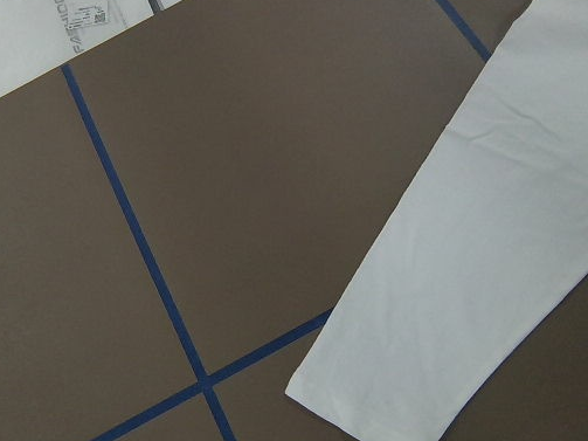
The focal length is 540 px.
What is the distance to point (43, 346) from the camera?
0.53m

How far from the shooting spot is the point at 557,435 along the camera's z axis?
0.46 m

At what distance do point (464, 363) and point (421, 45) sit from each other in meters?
0.32

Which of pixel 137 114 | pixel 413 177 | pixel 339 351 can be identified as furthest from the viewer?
pixel 137 114

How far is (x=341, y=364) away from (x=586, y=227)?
254 millimetres

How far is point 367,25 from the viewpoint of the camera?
59.1cm

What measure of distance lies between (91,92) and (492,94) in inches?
16.99

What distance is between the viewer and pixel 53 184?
0.58 m

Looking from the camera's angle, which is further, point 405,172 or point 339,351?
point 405,172

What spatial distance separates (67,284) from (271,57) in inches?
12.67

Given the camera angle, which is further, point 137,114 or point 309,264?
point 137,114

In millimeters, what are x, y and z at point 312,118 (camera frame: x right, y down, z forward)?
(19, -106, 566)

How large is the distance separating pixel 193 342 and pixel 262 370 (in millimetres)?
71

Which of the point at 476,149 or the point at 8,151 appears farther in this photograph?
the point at 8,151

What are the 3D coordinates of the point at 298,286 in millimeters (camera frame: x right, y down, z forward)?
(4, 62, 516)

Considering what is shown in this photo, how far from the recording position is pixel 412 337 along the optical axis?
0.49m

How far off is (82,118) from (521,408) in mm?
522

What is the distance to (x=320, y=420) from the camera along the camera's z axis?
1.575ft

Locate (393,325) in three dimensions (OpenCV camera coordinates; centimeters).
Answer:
(8.9, 9.5, 49.6)

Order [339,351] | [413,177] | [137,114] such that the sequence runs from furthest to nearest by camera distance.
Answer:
[137,114] → [413,177] → [339,351]

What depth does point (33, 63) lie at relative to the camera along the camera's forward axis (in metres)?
0.75

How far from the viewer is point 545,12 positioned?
0.57 meters

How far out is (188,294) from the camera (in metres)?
0.53
